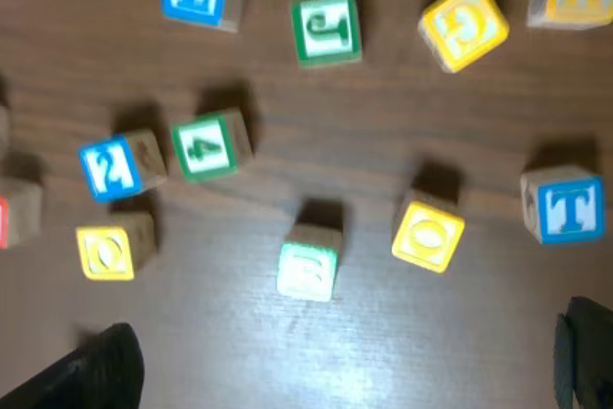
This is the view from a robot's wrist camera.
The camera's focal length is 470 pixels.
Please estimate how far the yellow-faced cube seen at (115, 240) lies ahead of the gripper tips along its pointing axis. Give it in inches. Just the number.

5.7

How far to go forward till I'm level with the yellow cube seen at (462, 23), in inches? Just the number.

5.9

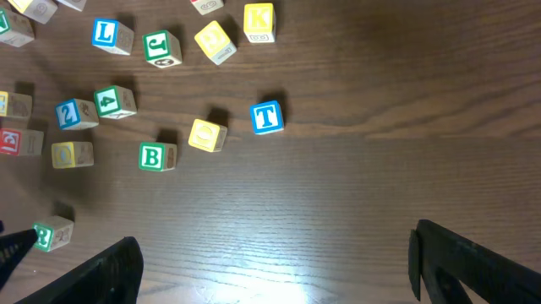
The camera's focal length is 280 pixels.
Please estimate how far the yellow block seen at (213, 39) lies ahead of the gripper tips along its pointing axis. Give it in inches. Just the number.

9.6

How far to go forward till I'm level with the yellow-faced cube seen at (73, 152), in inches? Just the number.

8.5

